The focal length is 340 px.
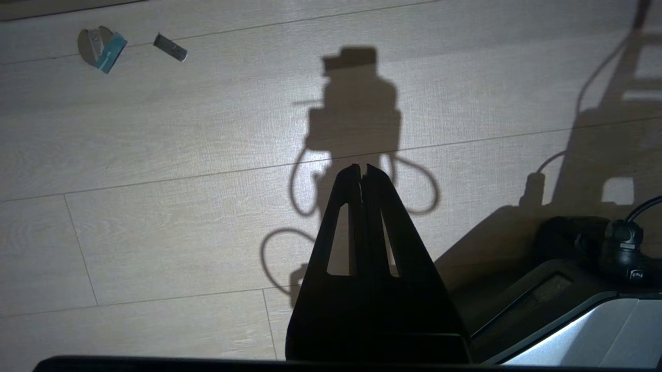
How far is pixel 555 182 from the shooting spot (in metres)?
0.52

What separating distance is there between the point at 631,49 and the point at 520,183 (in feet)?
0.77

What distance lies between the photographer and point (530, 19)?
46.8cm

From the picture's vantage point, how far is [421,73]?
487 millimetres

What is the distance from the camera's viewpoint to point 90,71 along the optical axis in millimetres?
495

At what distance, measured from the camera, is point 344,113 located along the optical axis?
0.50 meters

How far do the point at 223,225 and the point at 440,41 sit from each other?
0.43m

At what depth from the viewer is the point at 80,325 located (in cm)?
59.2

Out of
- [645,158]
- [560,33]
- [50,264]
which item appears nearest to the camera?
[560,33]

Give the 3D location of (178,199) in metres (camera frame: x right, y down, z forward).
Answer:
(-0.244, 0.011, 0.535)

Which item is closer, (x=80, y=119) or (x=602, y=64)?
(x=602, y=64)

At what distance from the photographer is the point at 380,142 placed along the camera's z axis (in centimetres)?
51.0

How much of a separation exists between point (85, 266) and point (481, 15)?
73.6 centimetres

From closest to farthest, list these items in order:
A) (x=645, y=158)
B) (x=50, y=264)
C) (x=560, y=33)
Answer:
1. (x=560, y=33)
2. (x=645, y=158)
3. (x=50, y=264)

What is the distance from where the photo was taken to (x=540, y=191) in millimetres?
520

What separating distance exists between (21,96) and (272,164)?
0.39 m

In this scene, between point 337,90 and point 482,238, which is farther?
point 482,238

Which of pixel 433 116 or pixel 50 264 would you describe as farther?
pixel 50 264

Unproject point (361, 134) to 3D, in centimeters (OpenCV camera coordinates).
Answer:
(4.4, -8.6, 50.8)

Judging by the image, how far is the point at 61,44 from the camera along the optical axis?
1.601 feet

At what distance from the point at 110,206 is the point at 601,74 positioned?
2.535 ft

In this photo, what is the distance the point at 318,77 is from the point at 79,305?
1.852 feet

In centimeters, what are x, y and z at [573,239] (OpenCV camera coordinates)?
(32.6, 6.5, 45.2)
